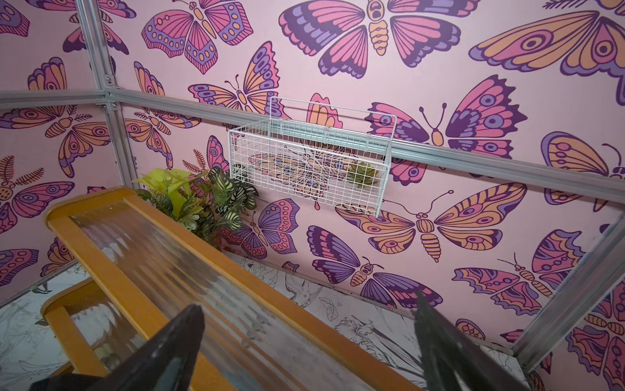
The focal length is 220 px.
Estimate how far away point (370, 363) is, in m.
0.192
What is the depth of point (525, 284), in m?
0.491
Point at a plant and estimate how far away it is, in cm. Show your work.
Position in the image: (198, 202)
Edge pixels: (160, 168), (241, 221)
Apparent size = √((241 − 160)² + (221 − 168)²) = 97 px
True size ≈ 21.6 cm
Depth = focal length × true size ÷ apparent size = 220 × 21.6 ÷ 97 = 49.0 cm
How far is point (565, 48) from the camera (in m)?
0.340
